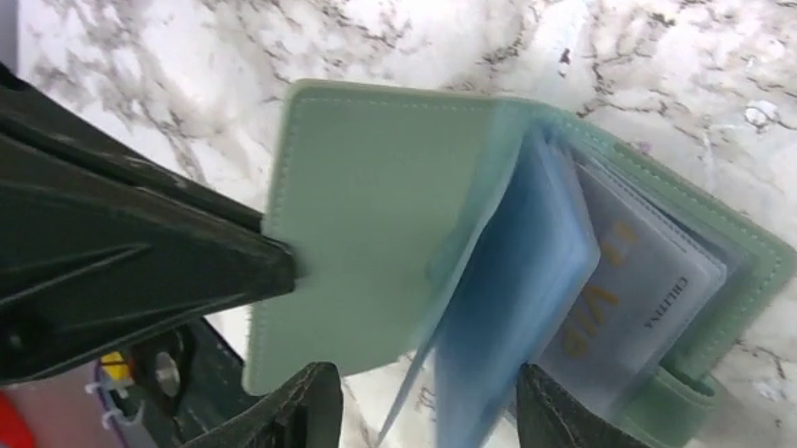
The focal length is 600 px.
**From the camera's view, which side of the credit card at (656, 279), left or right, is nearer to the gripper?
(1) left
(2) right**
(1) left

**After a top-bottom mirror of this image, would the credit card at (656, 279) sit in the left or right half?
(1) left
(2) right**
(2) right

